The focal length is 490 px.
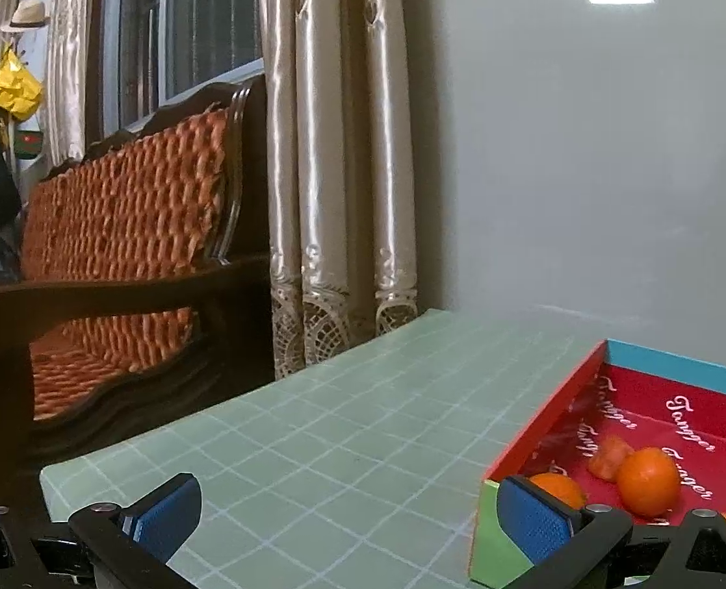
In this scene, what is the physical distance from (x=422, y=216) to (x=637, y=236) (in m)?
0.319

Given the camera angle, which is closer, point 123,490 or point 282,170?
point 123,490

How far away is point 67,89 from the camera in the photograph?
4.920 ft

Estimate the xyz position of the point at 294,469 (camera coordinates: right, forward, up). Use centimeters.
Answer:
(-4.3, 28.6, -10.8)

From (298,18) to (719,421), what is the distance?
670 millimetres

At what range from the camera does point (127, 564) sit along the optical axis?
66 millimetres

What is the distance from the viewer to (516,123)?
1.987 feet

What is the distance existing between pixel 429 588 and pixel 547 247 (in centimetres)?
51.2

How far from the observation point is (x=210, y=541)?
0.214 meters

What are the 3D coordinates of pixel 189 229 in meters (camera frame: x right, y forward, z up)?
(-0.295, 0.794, 0.117)

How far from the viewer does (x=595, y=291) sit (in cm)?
57.4

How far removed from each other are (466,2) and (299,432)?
2.068 feet

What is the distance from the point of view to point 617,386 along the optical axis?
34.4cm

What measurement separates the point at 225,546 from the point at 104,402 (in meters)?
0.509

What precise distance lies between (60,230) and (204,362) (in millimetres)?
973

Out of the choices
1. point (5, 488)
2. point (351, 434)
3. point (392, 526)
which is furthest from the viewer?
point (5, 488)

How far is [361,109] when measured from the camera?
65.6 centimetres

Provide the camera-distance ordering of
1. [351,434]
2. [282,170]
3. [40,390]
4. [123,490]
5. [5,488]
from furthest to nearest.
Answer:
1. [40,390]
2. [282,170]
3. [5,488]
4. [351,434]
5. [123,490]

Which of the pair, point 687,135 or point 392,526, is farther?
point 687,135

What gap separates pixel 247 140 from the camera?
0.751 m

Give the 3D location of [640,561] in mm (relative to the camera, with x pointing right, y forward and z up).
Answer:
(56, 74, -51)

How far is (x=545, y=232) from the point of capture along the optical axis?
1.991 feet

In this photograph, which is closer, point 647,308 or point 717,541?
point 717,541
